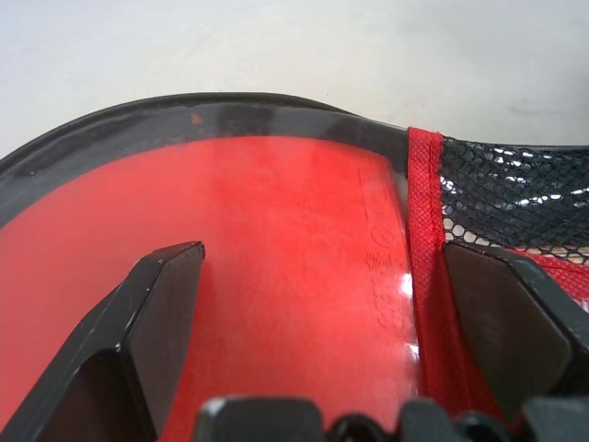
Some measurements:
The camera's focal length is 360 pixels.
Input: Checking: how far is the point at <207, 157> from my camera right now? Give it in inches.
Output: 5 in
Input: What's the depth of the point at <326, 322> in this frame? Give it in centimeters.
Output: 10 cm
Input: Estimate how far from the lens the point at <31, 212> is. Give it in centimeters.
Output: 12 cm
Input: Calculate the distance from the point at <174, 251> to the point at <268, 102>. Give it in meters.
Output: 0.08 m
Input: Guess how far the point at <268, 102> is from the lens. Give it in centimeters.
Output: 14 cm
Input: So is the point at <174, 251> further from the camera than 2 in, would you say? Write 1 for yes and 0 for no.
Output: 1
